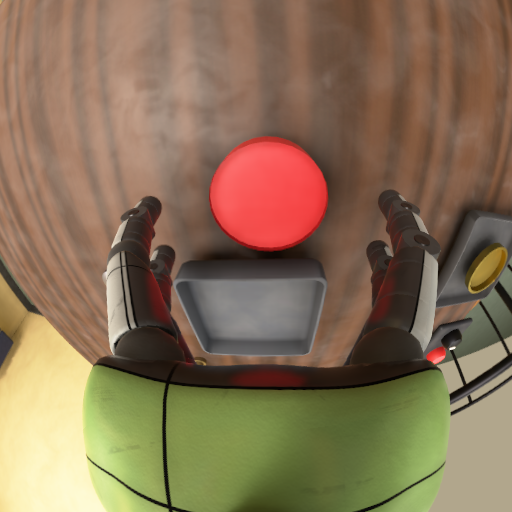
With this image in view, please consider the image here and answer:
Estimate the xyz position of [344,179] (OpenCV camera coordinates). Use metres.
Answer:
(0.064, -0.056, 0.148)

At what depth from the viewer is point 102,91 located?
0.107 meters

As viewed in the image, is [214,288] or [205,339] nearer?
[214,288]

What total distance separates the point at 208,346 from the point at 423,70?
12.96 inches

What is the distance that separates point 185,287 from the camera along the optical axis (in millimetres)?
188

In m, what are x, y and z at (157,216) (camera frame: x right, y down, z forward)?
(-0.058, -0.023, 0.121)

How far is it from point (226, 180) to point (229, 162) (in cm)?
1.2

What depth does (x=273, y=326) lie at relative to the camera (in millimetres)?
231

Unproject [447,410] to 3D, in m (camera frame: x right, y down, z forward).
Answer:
(0.036, 0.029, 0.024)

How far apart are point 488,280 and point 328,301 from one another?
21.1cm

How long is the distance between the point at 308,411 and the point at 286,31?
17.2cm

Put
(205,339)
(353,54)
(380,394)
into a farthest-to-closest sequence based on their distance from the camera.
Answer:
(205,339) > (353,54) > (380,394)

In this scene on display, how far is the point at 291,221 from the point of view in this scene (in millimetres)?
145

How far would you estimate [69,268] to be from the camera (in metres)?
0.223

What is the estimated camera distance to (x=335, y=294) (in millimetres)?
220

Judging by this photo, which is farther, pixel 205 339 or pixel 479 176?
pixel 205 339

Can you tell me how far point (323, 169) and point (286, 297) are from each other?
0.381ft

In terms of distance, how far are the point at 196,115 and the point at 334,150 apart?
0.097 metres

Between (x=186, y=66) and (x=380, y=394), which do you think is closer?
(x=380, y=394)

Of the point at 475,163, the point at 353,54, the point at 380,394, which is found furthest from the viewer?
the point at 475,163

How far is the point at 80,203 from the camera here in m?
0.166

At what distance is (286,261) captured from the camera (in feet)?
0.562

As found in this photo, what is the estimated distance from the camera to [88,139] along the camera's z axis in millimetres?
130
